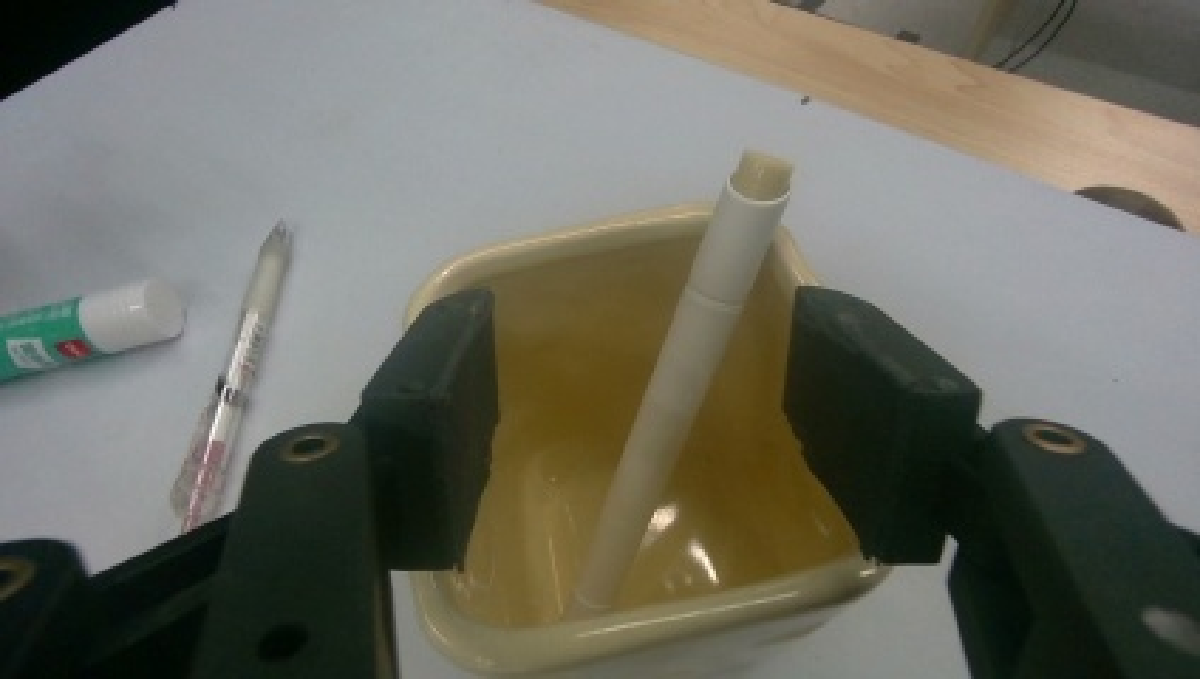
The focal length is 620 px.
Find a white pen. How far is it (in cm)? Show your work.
Pixel: (683, 374)
Edge pixels: (651, 373), (706, 395)
Size in pixels = sqrt((706 - 651)^2 + (395 - 373)^2) = 59 px
True size ≈ 1.3 cm
Depth = focal length * true size / size in pixels = 620 * 1.3 / 59 = 13.7 cm
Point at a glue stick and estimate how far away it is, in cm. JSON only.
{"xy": [77, 329], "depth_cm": 23.9}
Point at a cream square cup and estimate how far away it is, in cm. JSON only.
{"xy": [643, 629], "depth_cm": 8.9}
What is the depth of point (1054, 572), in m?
0.06
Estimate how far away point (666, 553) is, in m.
0.20
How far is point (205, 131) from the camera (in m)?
0.34
